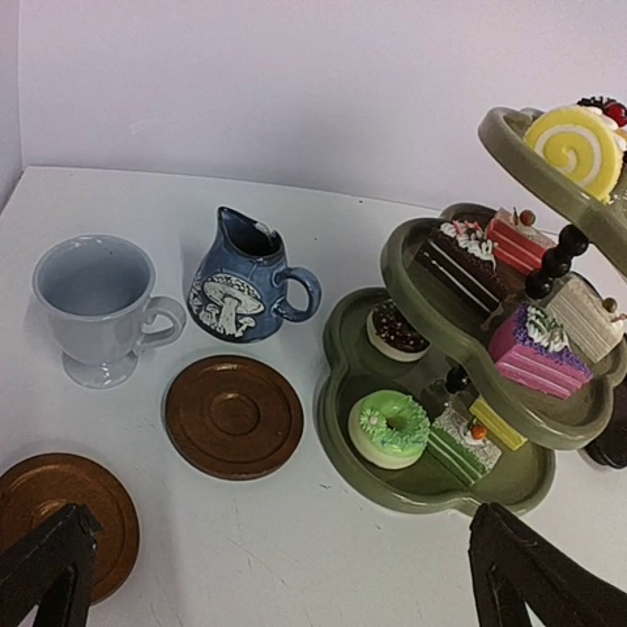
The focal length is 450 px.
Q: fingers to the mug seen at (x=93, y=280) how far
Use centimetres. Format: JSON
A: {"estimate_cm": 28.5}
